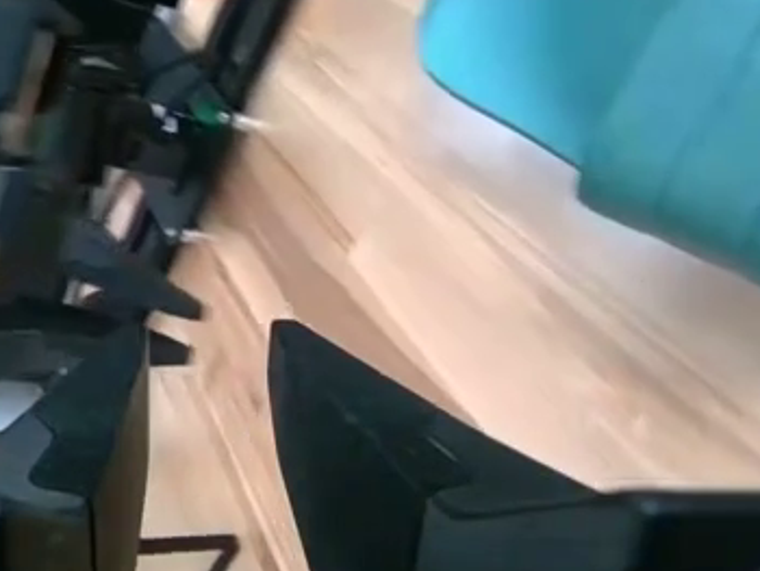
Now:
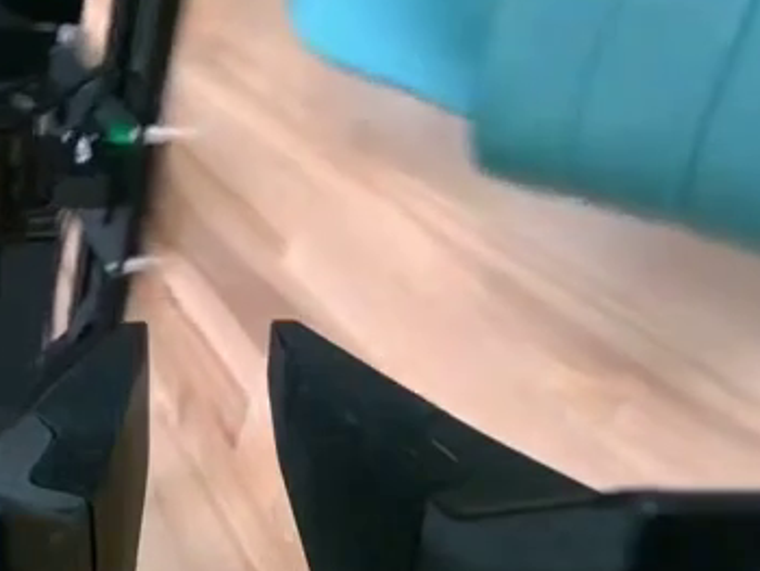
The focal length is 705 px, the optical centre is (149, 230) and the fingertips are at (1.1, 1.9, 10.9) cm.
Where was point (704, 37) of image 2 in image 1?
out of view
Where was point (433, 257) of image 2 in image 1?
[495, 272]
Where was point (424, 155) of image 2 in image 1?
[511, 184]
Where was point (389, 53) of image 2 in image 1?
[507, 91]
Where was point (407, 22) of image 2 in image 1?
[529, 69]
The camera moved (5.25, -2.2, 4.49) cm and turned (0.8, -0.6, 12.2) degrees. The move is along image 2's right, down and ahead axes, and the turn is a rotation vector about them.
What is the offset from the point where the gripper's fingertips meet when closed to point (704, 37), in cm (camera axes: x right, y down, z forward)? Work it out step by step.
In image 1: out of view, so can't triangulate
Depth ≈ 13.9 cm
Right of the camera ≈ 11.1 cm
Down from the camera ≈ -3.9 cm
From the fingertips = (right, down, depth) - fingertips = (11.1, -3.9, 13.9) - (1.1, 1.9, 10.9) = (10.0, -5.8, 3.0) cm
If I closed now, would that point be between the fingertips? no
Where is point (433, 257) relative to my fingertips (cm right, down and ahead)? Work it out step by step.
In image 1: (495, 272)
Lens distortion: small
Without the rotation = (495, 272) rotated by (-0.8, 0.6, -12.2) degrees = (506, 207)
Shift in x = 506 - 433 = 73 px
Pixels from centre = 506 - 149 = 357 px
Depth = (focal length × move right - pixels from centre × move ahead) / shift = (705 × 5.25 - 357 × 4.49) / 73 = (3701.25 - 1602.93) / 73 = 2098.32 / 73 = 28.7 cm
Right of the camera = (x - centre x) × depth / focal length = (433 - 149) × 28.7 / 705 = 11.6 cm
Down from the camera = (y - centre y) × depth / focal length = (257 - 230) × 28.7 / 705 = 1.1 cm
From the fingertips = (right, down, depth) - fingertips = (11.6, 1.1, 28.7) - (1.1, 1.9, 10.9) = (10.5, -0.8, 17.8) cm
If I closed now, would that point be between the fingertips? no
